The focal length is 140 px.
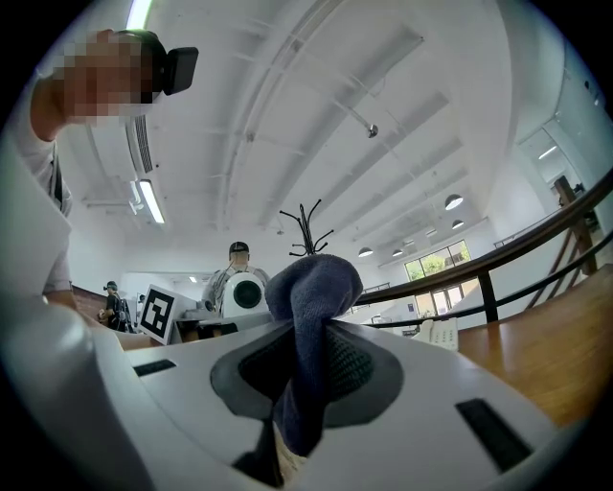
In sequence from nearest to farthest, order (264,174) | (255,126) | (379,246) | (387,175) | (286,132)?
(255,126) → (286,132) → (264,174) → (387,175) → (379,246)

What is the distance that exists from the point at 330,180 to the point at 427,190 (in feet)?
13.780

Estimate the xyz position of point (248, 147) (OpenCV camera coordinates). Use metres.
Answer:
(-1.183, -2.017, 2.422)

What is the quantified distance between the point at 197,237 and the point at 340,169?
534.2 cm

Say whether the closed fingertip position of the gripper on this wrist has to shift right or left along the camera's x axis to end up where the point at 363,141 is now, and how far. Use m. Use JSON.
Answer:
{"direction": "right", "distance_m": 1.407}

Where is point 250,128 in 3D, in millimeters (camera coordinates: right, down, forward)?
(-1054, -2190, 2108)

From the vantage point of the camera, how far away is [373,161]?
11.519 feet

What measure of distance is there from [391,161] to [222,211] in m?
5.274

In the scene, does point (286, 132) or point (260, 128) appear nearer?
point (260, 128)

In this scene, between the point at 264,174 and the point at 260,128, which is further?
the point at 264,174

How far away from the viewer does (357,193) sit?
481.0cm

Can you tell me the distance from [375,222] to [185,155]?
7.356m

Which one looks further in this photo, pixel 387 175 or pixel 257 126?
pixel 387 175

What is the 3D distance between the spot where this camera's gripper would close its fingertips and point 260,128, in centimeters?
318.0

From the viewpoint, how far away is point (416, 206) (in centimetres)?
531.1

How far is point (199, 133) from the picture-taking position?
197.9cm

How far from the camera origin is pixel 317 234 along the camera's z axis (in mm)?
6574

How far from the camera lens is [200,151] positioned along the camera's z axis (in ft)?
7.503

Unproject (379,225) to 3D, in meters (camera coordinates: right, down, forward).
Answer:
(3.440, -1.101, 6.516)

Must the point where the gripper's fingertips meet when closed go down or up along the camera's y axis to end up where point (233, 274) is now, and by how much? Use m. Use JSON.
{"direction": "down", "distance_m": 0.200}

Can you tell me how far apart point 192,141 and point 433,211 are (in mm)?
9251

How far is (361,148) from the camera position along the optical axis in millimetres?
3236

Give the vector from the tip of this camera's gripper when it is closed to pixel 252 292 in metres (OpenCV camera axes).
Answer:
(-0.483, 0.336, 1.095)

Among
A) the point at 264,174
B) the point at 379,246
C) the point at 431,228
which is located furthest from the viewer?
the point at 379,246

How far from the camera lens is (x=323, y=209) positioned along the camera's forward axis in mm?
5223

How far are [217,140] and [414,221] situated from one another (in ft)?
27.886

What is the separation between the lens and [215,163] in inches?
104.79
